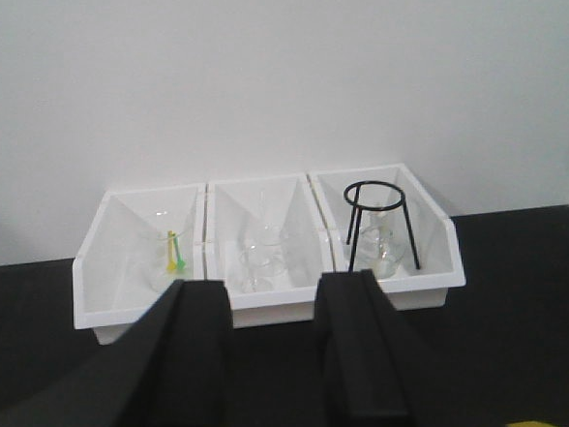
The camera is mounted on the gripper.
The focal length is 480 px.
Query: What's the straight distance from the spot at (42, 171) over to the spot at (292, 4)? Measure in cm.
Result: around 43.5 cm
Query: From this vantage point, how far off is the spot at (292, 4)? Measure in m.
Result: around 0.622 m
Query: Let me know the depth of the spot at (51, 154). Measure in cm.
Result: around 68.0 cm
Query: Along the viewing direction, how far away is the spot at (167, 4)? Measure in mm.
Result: around 602 mm
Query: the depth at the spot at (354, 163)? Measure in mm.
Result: around 753 mm
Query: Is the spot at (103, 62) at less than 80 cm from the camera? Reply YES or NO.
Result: YES
